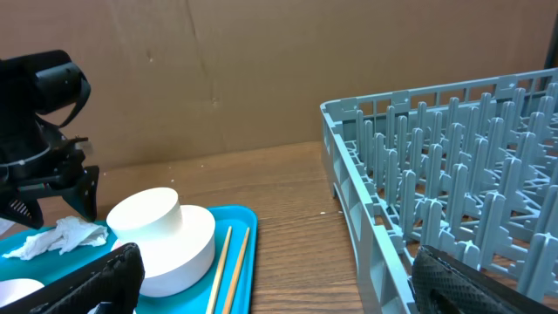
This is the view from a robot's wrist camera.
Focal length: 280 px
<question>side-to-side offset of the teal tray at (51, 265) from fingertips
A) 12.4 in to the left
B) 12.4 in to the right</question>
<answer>A)</answer>
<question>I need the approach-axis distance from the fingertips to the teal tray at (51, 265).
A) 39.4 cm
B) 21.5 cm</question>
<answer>B)</answer>
